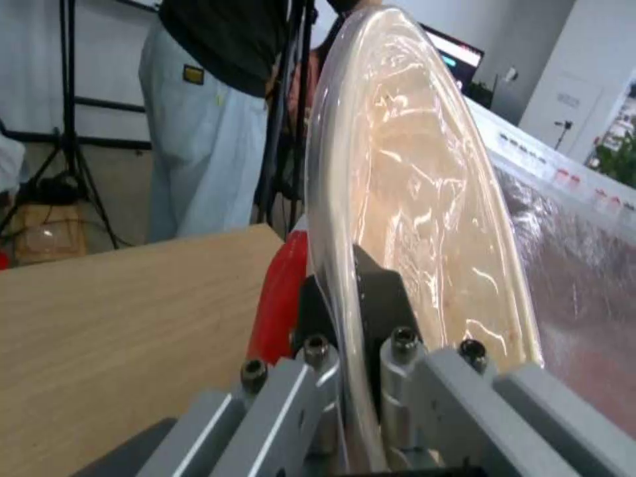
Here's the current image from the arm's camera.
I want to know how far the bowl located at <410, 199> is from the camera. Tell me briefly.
0.19 meters, roughly.
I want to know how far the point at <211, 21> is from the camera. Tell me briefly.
0.71 meters, roughly.
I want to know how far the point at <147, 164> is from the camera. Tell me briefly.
2.35 meters, roughly.
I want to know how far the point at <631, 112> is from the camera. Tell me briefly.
3.74 meters, roughly.
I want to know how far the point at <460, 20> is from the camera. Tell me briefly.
3.52 meters, roughly.
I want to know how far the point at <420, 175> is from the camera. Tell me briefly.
0.19 meters, roughly.
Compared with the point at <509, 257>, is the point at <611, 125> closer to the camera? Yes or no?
No
